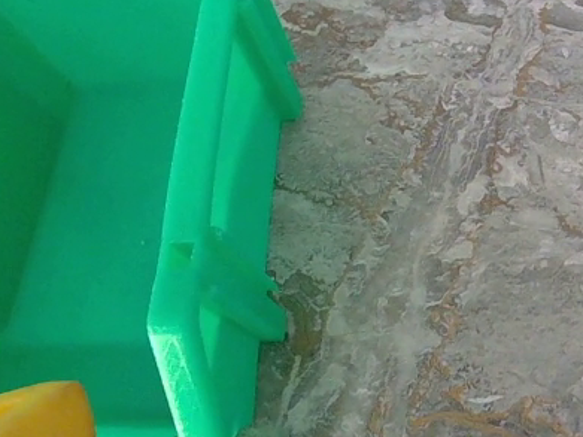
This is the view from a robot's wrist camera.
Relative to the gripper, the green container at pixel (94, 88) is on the left.
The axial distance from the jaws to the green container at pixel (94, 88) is 0.187 m.
